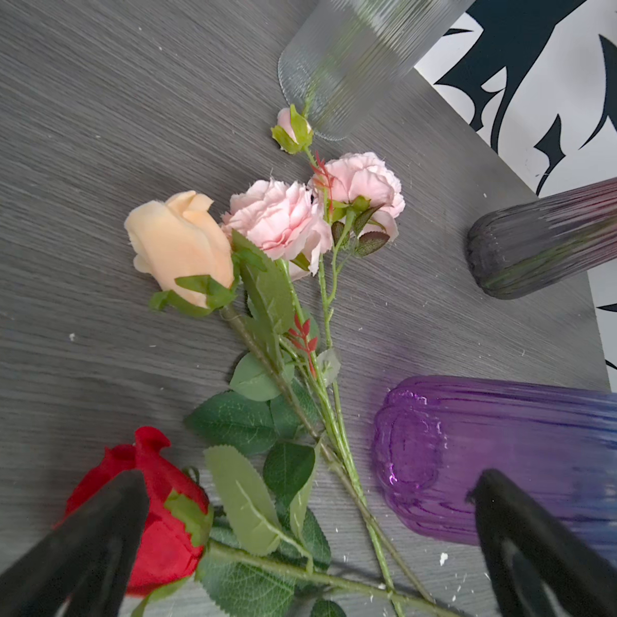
### Considering only the image, should the red rose at (167, 558) be slid left or right to align with the gripper?
Right

### Pick the stem at (280, 568) as your reference: is the red rose at (167, 558) to the left or to the right in the frame?
Left

### To reach the stem at (280, 568) in this image, which way should the vase at (534, 242) go vertically?
Down

### right or left: gripper position relative to the vase at (534, 242) in the photo?
Left

